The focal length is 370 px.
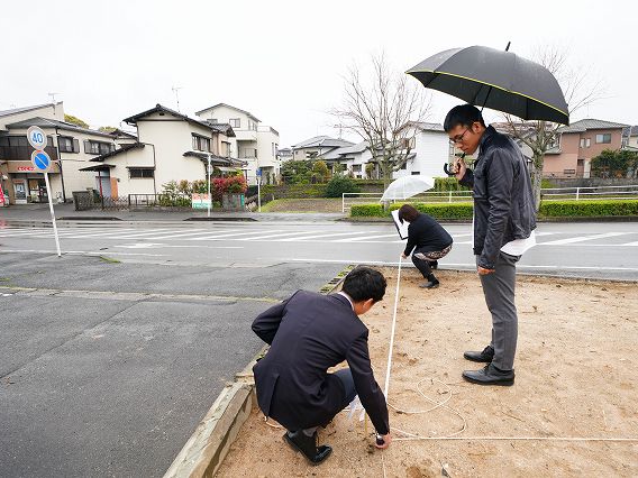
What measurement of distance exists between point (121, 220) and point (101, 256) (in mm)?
12729

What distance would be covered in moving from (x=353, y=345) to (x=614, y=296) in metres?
4.80

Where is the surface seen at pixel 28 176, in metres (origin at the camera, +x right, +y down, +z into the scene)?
(-23.65, -5.09, 30.94)

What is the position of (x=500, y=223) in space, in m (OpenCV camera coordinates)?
(1.27, -0.11, 2.50)

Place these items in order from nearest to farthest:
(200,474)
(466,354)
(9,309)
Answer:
(200,474) < (466,354) < (9,309)

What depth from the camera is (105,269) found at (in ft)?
25.9

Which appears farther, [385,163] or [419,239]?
[385,163]

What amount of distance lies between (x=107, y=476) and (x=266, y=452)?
92cm

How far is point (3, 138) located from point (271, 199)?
21524 millimetres

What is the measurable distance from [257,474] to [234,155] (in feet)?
143

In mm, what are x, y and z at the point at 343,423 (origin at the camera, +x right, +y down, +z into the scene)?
(168, 1260, 2495)

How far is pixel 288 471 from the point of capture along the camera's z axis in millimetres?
2103

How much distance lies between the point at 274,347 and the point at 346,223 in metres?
15.8

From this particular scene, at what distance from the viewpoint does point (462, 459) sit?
6.97ft

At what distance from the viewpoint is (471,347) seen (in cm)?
352

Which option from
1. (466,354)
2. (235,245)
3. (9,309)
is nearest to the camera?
(466,354)

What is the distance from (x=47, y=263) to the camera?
29.0 ft

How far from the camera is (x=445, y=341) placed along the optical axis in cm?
367

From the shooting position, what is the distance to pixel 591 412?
2465 mm

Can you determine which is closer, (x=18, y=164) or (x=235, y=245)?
(x=235, y=245)

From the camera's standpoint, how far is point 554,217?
1562cm

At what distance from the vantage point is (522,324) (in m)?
3.96

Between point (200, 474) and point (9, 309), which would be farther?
point (9, 309)
